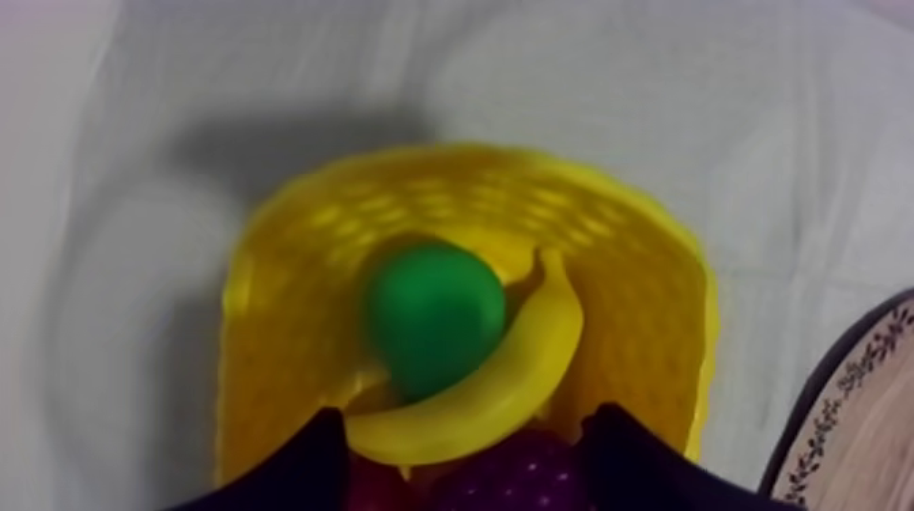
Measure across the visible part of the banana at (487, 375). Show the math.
True span ~ 12.5 cm
Opposite edges: (386, 463), (577, 298)
Span in pixels = sqrt((577 - 386)**2 + (463 - 298)**2) = 252 px
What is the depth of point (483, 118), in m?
0.303
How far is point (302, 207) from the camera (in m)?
0.209
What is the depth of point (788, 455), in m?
0.271
